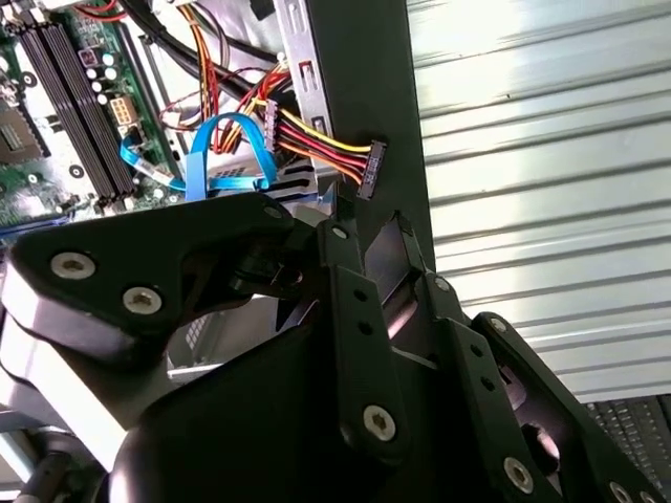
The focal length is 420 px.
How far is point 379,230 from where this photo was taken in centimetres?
19.4

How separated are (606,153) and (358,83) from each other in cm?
29.3

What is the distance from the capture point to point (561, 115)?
33.7 cm

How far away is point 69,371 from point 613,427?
0.642m

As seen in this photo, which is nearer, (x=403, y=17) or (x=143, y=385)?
(x=143, y=385)

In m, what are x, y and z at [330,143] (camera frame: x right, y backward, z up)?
(-0.001, -0.171, 0.044)

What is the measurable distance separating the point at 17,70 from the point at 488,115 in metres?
0.368

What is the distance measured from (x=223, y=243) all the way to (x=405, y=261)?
2.42 inches

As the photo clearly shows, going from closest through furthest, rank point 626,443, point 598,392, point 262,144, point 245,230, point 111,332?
point 111,332
point 245,230
point 262,144
point 598,392
point 626,443

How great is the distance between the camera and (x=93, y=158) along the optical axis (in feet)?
1.103

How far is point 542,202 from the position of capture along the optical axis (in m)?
0.375

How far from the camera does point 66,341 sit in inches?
2.67

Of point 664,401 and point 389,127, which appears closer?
point 389,127

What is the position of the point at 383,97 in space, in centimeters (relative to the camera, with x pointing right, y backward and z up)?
(2.0, -16.6, 6.1)

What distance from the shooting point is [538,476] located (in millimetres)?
69

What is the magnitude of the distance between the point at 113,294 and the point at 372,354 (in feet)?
0.155

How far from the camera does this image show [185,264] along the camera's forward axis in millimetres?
88

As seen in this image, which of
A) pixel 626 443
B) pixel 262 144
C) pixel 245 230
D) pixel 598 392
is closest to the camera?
pixel 245 230

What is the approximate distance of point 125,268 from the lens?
0.076 m

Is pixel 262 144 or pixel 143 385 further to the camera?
pixel 262 144

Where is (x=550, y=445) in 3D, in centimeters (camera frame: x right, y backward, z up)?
(4.9, -9.3, -4.5)

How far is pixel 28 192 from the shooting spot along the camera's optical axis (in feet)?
1.174

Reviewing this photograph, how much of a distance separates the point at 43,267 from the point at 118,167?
30.7cm
